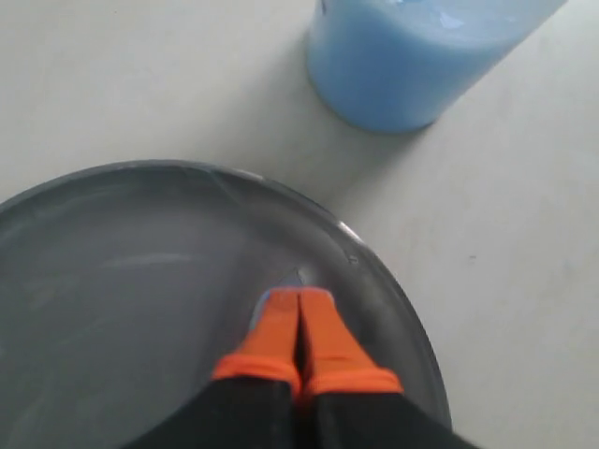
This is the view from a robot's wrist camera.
the spot at pixel <541, 199> depth ... 24.4 cm
the spot at pixel <509, 79> distance from lens ... 25.4 cm
nearest to cam (the spot at pixel <553, 36>|the spot at pixel <165, 340>) ... The spot at pixel <165, 340>
the spot at pixel <158, 181> distance from lens ... 21.1 cm
